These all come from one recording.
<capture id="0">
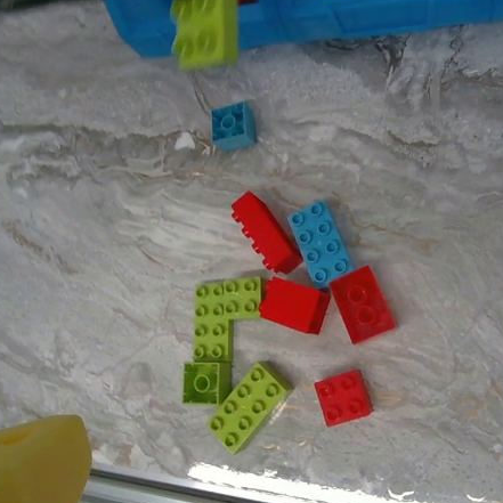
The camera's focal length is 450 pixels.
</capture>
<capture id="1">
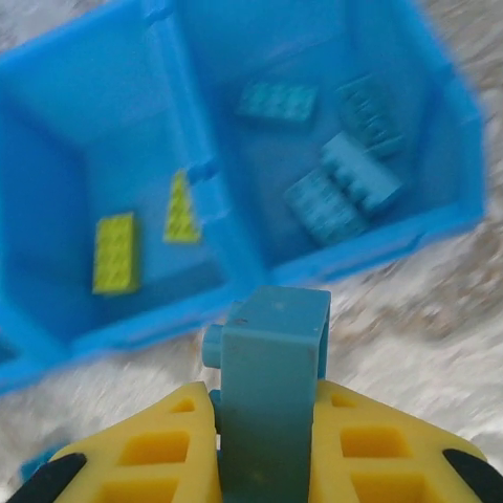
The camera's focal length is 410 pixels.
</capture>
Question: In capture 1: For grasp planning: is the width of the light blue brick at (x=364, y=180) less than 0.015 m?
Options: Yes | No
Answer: No

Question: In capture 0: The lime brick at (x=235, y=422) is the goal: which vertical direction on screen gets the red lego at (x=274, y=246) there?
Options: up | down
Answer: down

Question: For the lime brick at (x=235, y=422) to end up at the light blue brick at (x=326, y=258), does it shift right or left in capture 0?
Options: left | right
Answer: right

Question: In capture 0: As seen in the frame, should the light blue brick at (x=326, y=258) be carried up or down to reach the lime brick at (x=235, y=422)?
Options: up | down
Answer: down

